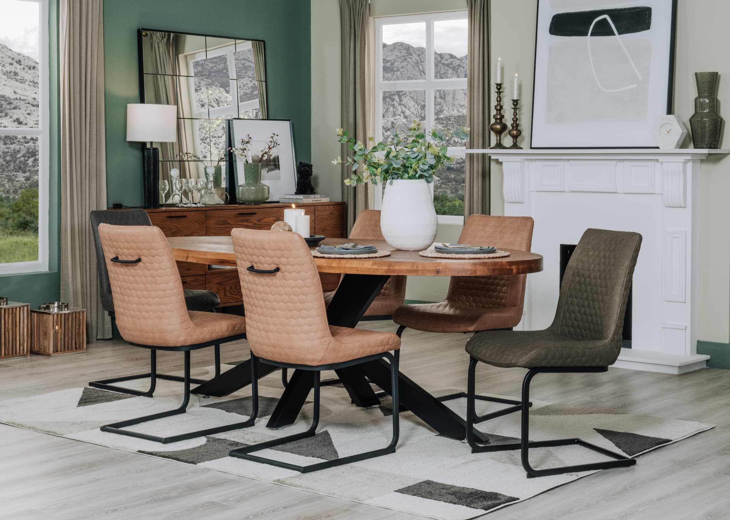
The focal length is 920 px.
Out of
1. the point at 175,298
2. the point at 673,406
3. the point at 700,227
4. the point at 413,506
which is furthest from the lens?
the point at 700,227

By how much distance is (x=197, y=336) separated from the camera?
3.74m

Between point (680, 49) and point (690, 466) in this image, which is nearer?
point (690, 466)

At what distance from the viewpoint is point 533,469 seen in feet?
10.7

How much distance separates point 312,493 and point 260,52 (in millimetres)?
5012

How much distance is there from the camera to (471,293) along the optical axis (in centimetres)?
455

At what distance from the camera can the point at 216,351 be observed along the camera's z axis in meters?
4.66

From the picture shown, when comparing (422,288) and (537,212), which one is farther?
(422,288)

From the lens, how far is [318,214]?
727cm

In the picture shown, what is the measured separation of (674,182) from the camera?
518 centimetres

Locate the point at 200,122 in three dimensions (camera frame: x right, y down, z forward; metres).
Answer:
(-1.24, -1.03, 6.88)

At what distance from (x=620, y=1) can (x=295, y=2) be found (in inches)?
124

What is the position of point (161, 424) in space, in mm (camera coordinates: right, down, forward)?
(-872, 705, 3924)

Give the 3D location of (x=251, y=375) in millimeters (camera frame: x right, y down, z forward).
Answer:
(-512, 520, 4121)

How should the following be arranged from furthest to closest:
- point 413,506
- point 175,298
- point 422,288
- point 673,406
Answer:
point 422,288, point 673,406, point 175,298, point 413,506

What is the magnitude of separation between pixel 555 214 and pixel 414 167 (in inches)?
88.4

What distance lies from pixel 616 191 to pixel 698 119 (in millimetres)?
623

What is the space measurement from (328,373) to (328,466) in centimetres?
183

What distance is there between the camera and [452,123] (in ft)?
23.2

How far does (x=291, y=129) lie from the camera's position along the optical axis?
7.52 metres

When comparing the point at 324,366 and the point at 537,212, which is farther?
the point at 537,212

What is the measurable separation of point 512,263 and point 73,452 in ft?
6.01

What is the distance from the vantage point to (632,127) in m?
5.41
